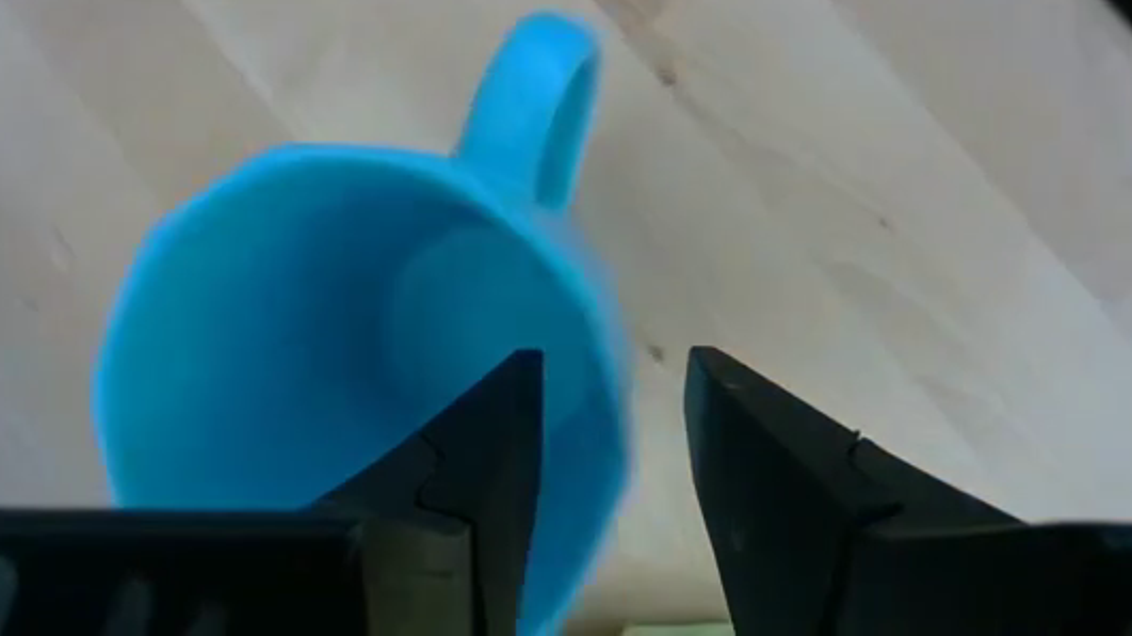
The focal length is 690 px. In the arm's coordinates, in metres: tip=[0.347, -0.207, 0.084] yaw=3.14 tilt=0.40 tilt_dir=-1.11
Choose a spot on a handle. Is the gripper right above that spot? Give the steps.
Handle: at (523, 137)
Going straight down, the gripper lands at: (652, 330)
Gap right in the picture ≈ -0.016 m
Gap up in the picture ≈ 0.040 m
Picture right, in the arm's axes = (cos(yaw), sin(yaw)) = (cos(3.14), sin(3.14)) = (-1.000, 0.002)
Picture up, in the arm's axes = (-sin(yaw), cos(yaw)) = (-0.002, -1.000)
Move = gap right * picture right + gap up * picture up = -0.016 * (-1.000, 0.002) + 0.040 * (-0.002, -1.000) = (0.016, -0.040) m
New position = tip + move = (0.347, -0.207) + (0.016, -0.040) = (0.363, -0.247) m
Length of the move = sqrt(0.016^2 + (-0.040)^2) = 0.043 m
Lined up (within 0.02 m)? 0.043 >= 0.02, so no
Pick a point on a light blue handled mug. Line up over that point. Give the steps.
Light blue handled mug: at (344, 282)
Going straight down, the gripper lands at: (652, 330)
Gap right in the picture ≈ -0.071 m
Gap up in the picture ≈ 0.015 m
Picture right, in the arm's axes = (cos(yaw), sin(yaw)) = (cos(3.14), sin(3.14)) = (-1.000, 0.002)
Picture up, in the arm's axes = (-sin(yaw), cos(yaw)) = (-0.002, -1.000)
Move = gap right * picture right + gap up * picture up = -0.071 * (-1.000, 0.002) + 0.015 * (-0.002, -1.000) = (0.071, -0.015) m
New position = tip + move = (0.347, -0.207) + (0.071, -0.015) = (0.418, -0.222) m
Length of the move = sqrt(0.071^2 + (-0.015)^2) = 0.073 m
Already lined up (within 0.02 m)? 0.073 >= 0.02, so no
